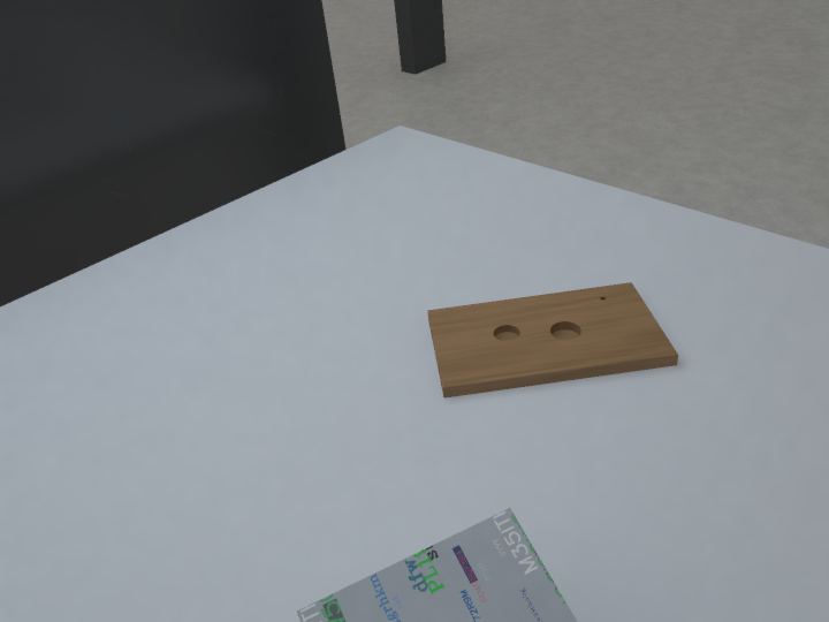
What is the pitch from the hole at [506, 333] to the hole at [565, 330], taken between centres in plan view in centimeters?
4
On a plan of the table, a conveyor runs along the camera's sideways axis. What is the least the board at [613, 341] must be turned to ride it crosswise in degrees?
88
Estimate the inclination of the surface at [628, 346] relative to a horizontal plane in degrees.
0
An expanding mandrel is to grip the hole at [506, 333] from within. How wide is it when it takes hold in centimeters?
2
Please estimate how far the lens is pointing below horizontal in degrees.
36
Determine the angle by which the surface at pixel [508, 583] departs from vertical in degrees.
71
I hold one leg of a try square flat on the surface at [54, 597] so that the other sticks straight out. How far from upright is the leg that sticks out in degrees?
0
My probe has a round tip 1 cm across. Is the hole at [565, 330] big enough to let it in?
yes
